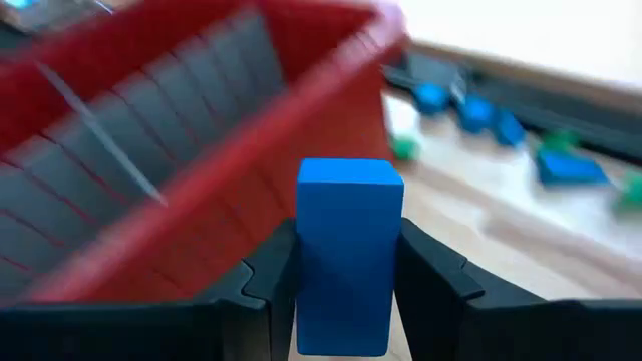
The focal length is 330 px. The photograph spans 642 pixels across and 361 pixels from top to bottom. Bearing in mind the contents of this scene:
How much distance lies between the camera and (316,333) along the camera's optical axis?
100 mm

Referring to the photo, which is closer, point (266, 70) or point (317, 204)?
point (317, 204)

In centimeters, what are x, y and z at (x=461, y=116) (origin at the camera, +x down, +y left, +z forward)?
(-7.9, -17.4, 39.8)

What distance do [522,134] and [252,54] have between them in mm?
324

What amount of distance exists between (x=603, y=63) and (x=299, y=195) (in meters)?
0.461

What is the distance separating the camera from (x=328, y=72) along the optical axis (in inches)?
8.39

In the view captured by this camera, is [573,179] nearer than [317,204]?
No

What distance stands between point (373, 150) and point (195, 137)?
188 mm

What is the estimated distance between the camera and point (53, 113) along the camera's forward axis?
0.339m

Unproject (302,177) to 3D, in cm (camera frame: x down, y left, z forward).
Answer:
(-0.1, 0.5, 9.2)

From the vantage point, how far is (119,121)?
0.950 ft

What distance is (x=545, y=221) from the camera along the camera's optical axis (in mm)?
313

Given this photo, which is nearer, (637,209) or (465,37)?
(637,209)

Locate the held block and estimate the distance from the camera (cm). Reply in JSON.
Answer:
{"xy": [349, 250], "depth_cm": 9.3}

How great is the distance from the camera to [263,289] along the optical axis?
0.204 feet

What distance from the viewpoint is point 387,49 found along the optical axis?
22.5 centimetres

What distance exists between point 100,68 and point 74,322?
15.99 inches

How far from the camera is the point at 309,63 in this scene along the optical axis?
13.14 inches
